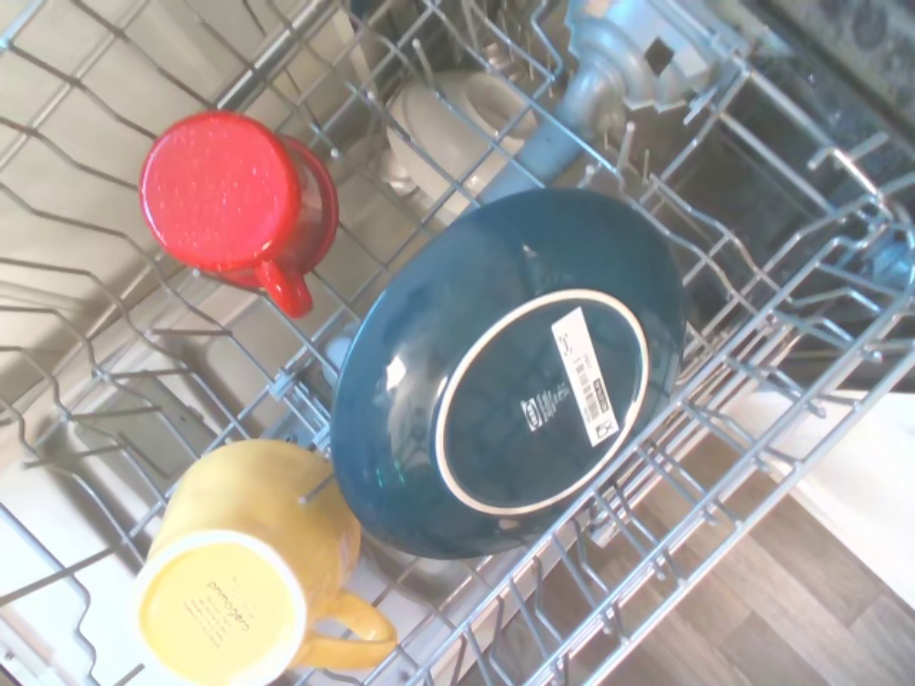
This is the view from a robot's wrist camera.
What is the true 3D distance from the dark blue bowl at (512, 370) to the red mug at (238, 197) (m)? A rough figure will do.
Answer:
approximately 0.16m
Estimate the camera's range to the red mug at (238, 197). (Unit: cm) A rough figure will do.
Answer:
approximately 42cm
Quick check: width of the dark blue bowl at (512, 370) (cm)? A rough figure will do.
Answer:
approximately 20cm
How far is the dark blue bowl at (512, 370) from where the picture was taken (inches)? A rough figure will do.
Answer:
approximately 16in
